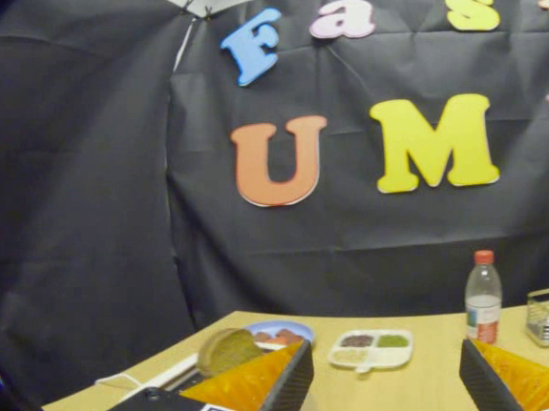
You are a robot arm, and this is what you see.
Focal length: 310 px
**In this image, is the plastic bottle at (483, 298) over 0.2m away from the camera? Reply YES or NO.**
YES.

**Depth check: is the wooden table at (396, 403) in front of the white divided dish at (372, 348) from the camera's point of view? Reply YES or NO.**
YES.

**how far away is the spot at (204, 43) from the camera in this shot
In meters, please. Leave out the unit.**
1.120

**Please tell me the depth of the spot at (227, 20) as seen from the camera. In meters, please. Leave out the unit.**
1.118

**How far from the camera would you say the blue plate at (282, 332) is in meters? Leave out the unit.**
0.681

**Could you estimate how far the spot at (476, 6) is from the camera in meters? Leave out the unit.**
0.697

